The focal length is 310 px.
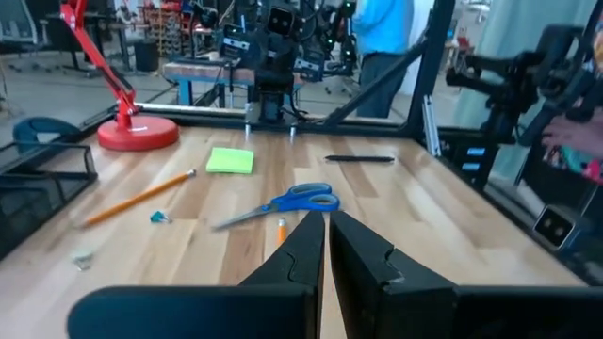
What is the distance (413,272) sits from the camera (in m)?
0.06

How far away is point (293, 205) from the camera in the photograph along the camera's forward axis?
0.43 m

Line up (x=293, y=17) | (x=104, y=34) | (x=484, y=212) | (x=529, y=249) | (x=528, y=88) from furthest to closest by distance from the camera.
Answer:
1. (x=104, y=34)
2. (x=528, y=88)
3. (x=293, y=17)
4. (x=484, y=212)
5. (x=529, y=249)

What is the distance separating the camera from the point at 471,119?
9.461 feet

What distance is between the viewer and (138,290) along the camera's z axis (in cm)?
3.5

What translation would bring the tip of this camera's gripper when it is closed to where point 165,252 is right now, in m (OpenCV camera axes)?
(-0.161, 0.069, 0.222)

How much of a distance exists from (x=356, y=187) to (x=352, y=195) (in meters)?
0.03

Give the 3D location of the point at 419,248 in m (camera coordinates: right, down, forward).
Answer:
(0.144, 0.094, 0.376)

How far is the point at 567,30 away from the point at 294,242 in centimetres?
91.1

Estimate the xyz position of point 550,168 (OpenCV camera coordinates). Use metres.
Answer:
(1.753, -0.028, 2.141)

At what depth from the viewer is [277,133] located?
0.73m

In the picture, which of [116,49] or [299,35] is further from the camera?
[116,49]

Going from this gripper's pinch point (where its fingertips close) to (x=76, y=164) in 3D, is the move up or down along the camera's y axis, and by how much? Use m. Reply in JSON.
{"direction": "up", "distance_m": 0.032}

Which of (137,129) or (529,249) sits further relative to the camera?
(137,129)

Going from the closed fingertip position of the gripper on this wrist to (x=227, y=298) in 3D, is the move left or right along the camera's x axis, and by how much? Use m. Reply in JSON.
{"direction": "left", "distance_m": 0.019}

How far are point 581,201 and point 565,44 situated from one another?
1700mm

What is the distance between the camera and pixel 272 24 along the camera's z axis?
55.1cm

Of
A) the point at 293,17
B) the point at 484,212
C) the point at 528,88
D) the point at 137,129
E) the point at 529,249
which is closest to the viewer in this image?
the point at 529,249

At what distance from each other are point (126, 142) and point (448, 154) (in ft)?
2.44

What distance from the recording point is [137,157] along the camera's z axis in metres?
0.55

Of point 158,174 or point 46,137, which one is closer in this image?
point 158,174

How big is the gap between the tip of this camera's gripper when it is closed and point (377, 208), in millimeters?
360

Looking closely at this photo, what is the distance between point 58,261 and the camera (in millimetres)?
307

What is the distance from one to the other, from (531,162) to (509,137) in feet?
6.59

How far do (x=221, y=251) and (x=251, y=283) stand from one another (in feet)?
0.99

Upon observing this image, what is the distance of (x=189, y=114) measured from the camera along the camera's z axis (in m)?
0.77

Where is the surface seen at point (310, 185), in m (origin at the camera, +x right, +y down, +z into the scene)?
(0.011, 0.020, 0.484)
